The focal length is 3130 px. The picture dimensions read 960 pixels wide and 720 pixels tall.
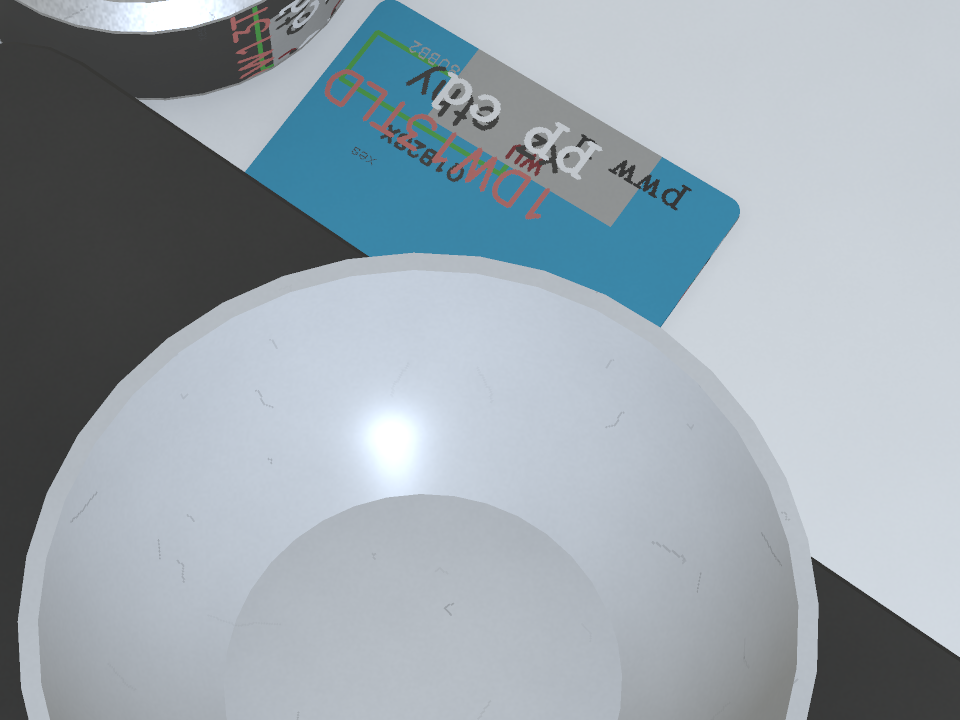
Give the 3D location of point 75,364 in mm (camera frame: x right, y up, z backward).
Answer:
(-67, -1, -519)

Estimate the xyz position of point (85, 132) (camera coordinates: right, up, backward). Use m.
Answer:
(-0.068, 0.039, -0.536)

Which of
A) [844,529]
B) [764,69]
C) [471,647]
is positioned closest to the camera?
[471,647]

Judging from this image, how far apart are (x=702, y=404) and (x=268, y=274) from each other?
86 mm

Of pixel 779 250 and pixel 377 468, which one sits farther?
pixel 779 250

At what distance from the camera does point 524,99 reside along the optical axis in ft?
2.041

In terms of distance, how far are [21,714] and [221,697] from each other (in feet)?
0.106

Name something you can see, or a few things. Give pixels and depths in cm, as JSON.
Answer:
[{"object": "card", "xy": [487, 169], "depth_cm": 61.6}]

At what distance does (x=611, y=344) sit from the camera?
0.486m

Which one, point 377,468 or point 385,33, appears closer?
point 377,468

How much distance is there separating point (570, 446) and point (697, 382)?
0.029 meters

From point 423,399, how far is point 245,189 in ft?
0.185

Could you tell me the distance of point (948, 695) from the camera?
495mm

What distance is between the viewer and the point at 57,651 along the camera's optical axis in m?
0.467

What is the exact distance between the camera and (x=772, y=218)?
0.612 meters

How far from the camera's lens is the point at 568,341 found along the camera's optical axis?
490 millimetres

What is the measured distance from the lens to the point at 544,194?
614mm

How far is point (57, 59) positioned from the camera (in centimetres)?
54.2
